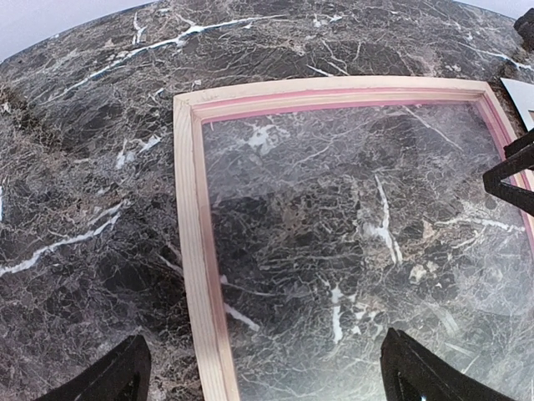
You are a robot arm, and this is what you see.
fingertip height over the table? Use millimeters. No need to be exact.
About 89 mm.
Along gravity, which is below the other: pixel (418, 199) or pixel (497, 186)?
Pixel (418, 199).
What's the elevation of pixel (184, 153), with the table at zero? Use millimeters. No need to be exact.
About 21 mm.
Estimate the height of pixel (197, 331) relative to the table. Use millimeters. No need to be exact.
About 20 mm.
